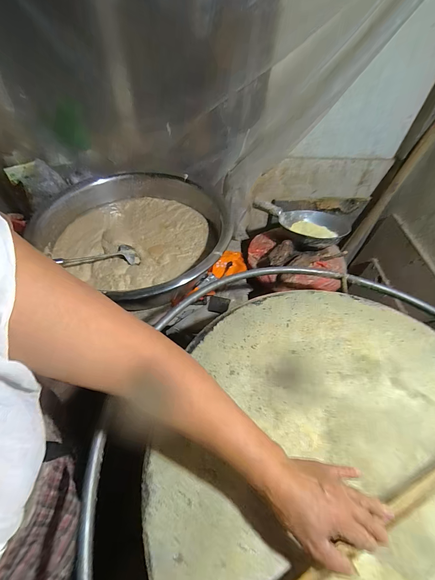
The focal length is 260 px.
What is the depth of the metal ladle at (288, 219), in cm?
92.5
